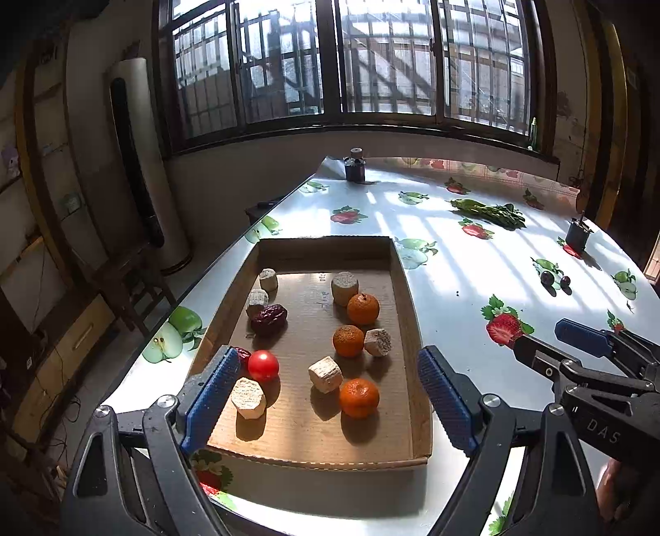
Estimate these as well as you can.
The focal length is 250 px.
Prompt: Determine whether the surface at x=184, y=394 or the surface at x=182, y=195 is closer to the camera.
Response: surface at x=184, y=394

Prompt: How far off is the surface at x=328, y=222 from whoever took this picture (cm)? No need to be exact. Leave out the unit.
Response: 49

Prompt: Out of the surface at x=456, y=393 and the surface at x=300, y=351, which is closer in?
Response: surface at x=456, y=393

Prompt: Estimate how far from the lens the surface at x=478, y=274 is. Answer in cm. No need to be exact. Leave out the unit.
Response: 33

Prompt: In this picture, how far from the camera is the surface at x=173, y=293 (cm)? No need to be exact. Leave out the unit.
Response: 152

